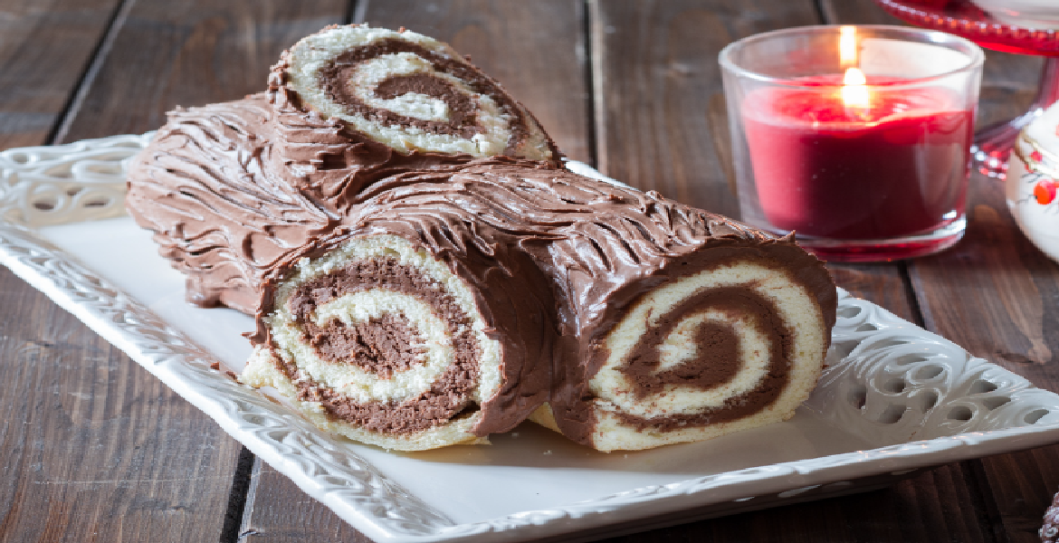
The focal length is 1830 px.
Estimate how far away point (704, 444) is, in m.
0.53
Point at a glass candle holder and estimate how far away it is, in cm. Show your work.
Position in the image: (853, 136)
Endpoints: (724, 91), (968, 174)
Span in pixels = √((968 - 724)² + (174 - 91)²) = 258 px
Real span ≈ 8.8 cm
Depth = focal length × real span / span in pixels = 1830 × 8.8 / 258 = 62.4 cm
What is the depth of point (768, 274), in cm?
51.7
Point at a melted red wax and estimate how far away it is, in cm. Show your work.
Position in the image: (858, 157)
Endpoints: (749, 151), (966, 164)
Span in pixels = √((966 - 749)² + (164 - 151)²) = 217 px
Real span ≈ 7.3 cm
Depth = focal length × real span / span in pixels = 1830 × 7.3 / 217 = 61.6 cm
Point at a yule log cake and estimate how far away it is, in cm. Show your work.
Position in the image: (468, 264)
Endpoints: (140, 164), (817, 376)
Span in pixels = √((817 - 140)² + (376 - 164)²) = 709 px
Real span ≈ 20.4 cm
Depth = focal length × real span / span in pixels = 1830 × 20.4 / 709 = 52.7 cm
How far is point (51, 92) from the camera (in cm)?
81.4
